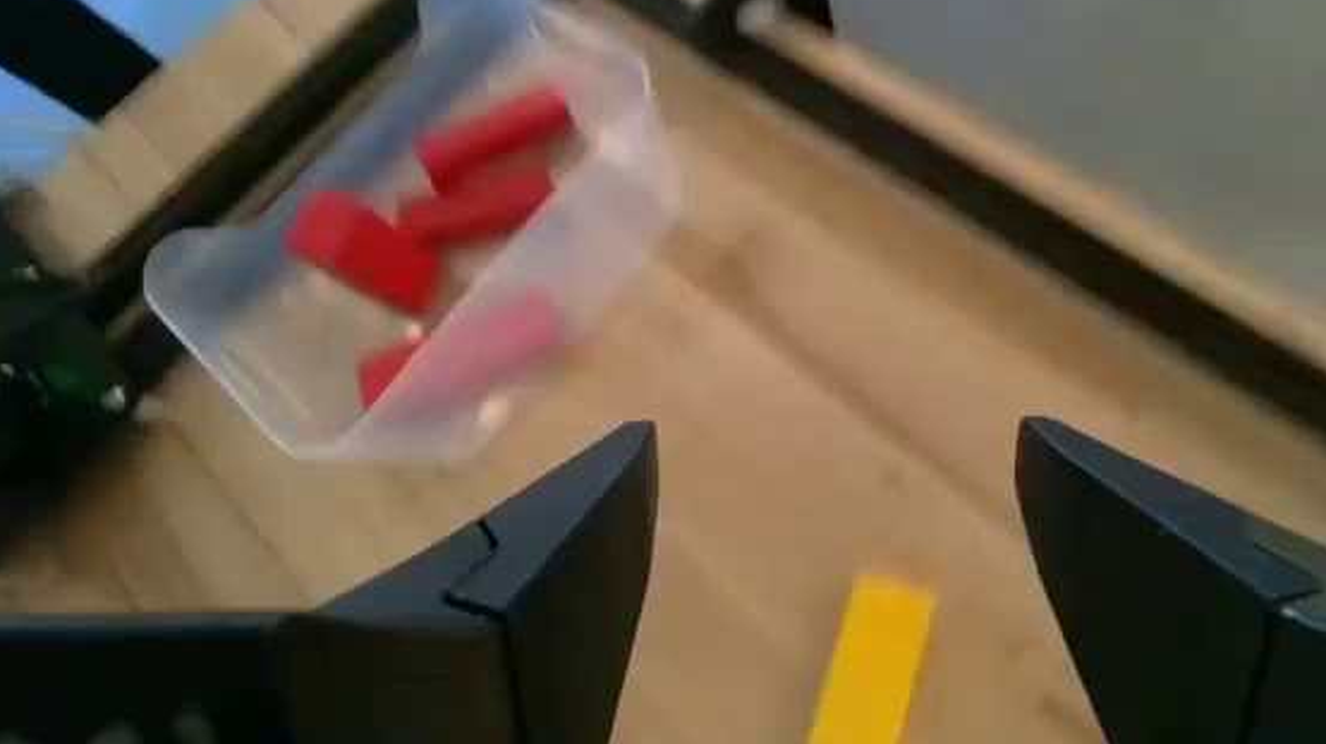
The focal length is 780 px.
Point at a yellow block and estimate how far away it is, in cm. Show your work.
Location: (882, 642)
Edges: (834, 656), (913, 678)
Apparent span = sqrt((913 - 834)^2 + (678 - 656)^2) = 82 px
Real span ≈ 2.8 cm
Distance from the camera = focal length * real span / apparent span = 780 * 2.8 / 82 = 26.6 cm
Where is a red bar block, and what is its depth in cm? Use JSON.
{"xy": [494, 206], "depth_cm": 37.6}
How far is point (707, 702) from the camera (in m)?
0.291
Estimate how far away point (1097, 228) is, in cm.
31.6
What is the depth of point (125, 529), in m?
0.364
